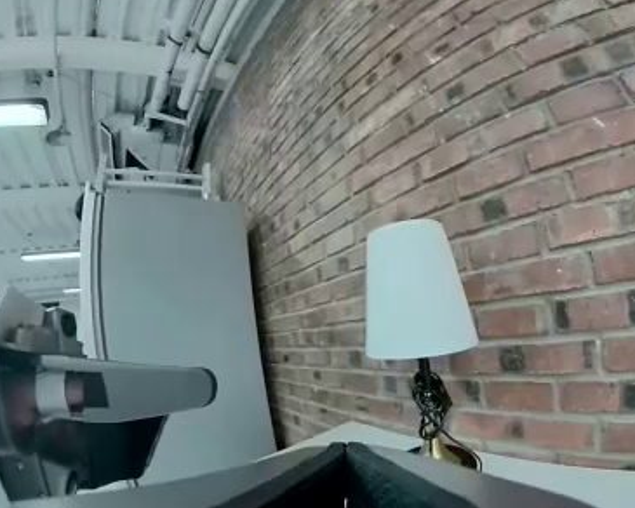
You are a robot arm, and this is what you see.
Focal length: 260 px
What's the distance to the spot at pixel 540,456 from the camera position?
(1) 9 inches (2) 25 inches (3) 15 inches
1
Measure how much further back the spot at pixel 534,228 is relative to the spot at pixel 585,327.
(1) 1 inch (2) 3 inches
2
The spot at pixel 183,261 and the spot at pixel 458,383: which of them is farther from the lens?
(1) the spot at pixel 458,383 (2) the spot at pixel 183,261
2
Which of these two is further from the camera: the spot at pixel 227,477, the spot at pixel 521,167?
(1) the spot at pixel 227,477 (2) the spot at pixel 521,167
2
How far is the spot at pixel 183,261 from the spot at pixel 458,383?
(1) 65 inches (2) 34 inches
2
